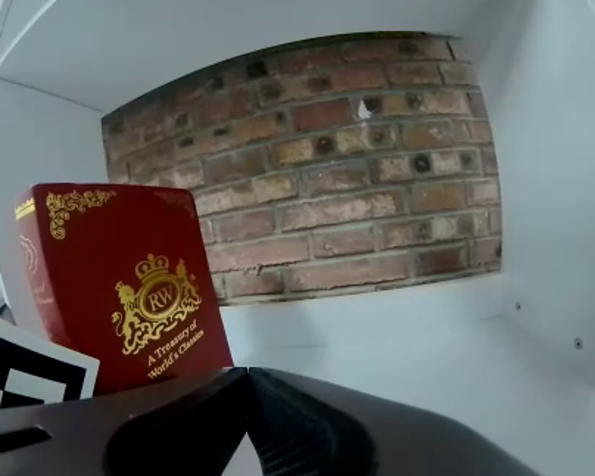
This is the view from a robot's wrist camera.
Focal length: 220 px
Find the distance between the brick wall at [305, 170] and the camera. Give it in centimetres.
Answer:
40.9
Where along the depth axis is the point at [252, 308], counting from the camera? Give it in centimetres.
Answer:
39.5
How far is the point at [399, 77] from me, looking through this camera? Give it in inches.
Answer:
15.1
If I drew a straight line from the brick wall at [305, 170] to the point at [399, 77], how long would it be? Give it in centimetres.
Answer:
26.5
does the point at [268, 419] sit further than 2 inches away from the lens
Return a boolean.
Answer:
true
